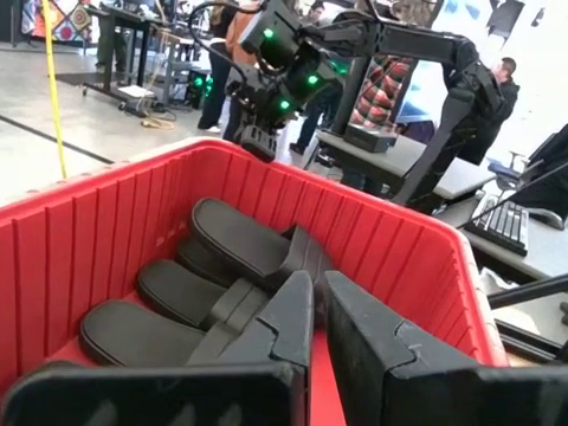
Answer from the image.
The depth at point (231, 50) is 289.5 centimetres.
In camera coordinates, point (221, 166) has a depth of 59.0 centimetres.
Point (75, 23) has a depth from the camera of 529.7 centimetres.
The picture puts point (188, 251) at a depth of 57.9 centimetres.
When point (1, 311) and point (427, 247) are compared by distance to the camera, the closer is point (1, 311).
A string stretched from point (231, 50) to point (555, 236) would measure 247.6 centimetres.
